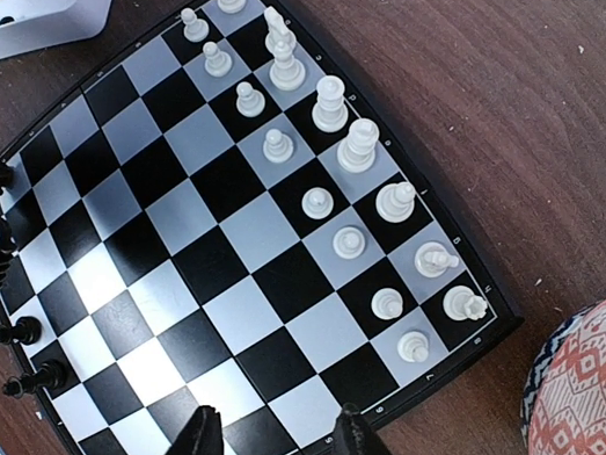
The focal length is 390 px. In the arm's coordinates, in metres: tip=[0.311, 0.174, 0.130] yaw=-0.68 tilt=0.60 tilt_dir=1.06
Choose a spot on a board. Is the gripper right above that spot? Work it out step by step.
Board: pixel (175, 272)
Where the gripper would land: (299, 353)
Error right in the picture ~ -0.065 m
Error up in the picture ~ 0.042 m
Picture right, in the arm's axes = (cos(yaw), sin(yaw)) = (cos(-0.68), sin(-0.68)) = (0.778, -0.629)
Picture up, in the arm's axes = (-sin(yaw), cos(yaw)) = (0.629, 0.778)
Move = error right * picture right + error up * picture up = -0.065 * (0.778, -0.629) + 0.042 * (0.629, 0.778) = (-0.024, 0.074) m
New position = tip + move = (0.311, 0.174) + (-0.024, 0.074) = (0.287, 0.248) m
Length of the move = sqrt((-0.024)**2 + 0.074**2) = 0.078 m
Lined up (within 0.02 m)? 0.078 >= 0.02, so no
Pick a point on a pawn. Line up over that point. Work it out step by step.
Pawn: pixel (249, 103)
Where the gripper would land: (299, 353)
Error right in the picture ~ -0.022 m
Error up in the picture ~ 0.129 m
Picture right, in the arm's axes = (cos(yaw), sin(yaw)) = (cos(-0.68), sin(-0.68)) = (0.778, -0.629)
Picture up, in the arm's axes = (-sin(yaw), cos(yaw)) = (0.629, 0.778)
Move = error right * picture right + error up * picture up = -0.022 * (0.778, -0.629) + 0.129 * (0.629, 0.778) = (0.064, 0.114) m
New position = tip + move = (0.311, 0.174) + (0.064, 0.114) = (0.375, 0.288) m
Length of the move = sqrt(0.064**2 + 0.114**2) = 0.131 m
Lined up already (within 0.02 m)? 0.131 >= 0.02, so no
